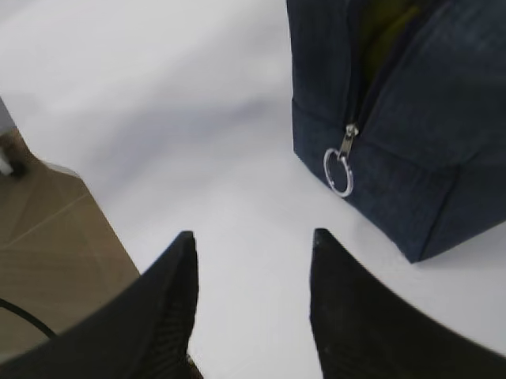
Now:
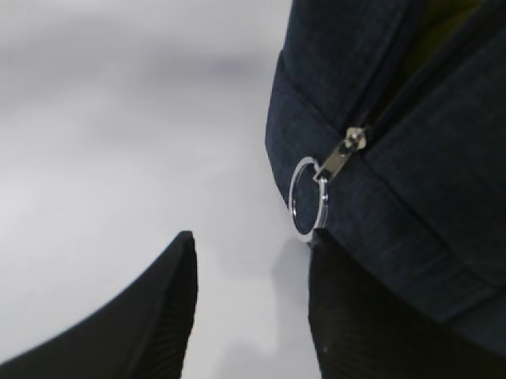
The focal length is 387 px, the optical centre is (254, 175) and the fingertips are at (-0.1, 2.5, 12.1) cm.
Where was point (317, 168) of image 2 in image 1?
[337, 152]
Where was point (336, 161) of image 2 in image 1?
[346, 145]
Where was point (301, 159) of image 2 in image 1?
[325, 151]
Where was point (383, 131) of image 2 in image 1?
[365, 120]
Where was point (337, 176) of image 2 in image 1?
[350, 153]
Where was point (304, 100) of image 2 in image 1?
[316, 119]
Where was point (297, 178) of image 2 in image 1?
[327, 163]
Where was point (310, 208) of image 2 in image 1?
[341, 177]
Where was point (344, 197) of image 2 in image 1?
[357, 162]
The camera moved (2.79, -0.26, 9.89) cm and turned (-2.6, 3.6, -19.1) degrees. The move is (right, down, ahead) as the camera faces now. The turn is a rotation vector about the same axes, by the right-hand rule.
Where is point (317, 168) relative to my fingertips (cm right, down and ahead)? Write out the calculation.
In image 1: (337, 152)
Lens distortion: small
With the camera's turn undone = (337, 152) rotated by (2.6, -3.6, 19.1) degrees = (318, 159)
Parallax in y = 159 - 168 = -9 px, too small to triangulate
Depth ≈ 14.6 cm
Right of the camera = (x - centre x) · depth / focal length = (317 - 254) · 14.6 / 387 = 2.4 cm
Down from the camera = (y - centre y) · depth / focal length = (168 - 175) · 14.6 / 387 = -0.3 cm
From the fingertips = (right, down, depth) - fingertips = (2.4, -0.3, 14.6) - (-0.1, 2.5, 12.1) = (2.5, -2.8, 2.5) cm
Between the fingers? no
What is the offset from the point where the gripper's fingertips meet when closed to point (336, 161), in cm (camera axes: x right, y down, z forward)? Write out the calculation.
In image 1: (346, 145)
Lens distortion: small
With the camera's turn undone = (346, 145) rotated by (2.6, -3.6, 19.1) degrees = (329, 156)
Parallax in x = 329 - 336 = -7 px, too small to triangulate
Depth ≈ 13.3 cm
Right of the camera = (x - centre x) · depth / focal length = (336 - 254) · 13.3 / 387 = 2.8 cm
Down from the camera = (y - centre y) · depth / focal length = (161 - 175) · 13.3 / 387 = -0.5 cm
From the fingertips = (right, down, depth) - fingertips = (2.8, -0.5, 13.3) - (-0.1, 2.5, 12.1) = (2.9, -3.0, 1.2) cm
Between the fingers? no
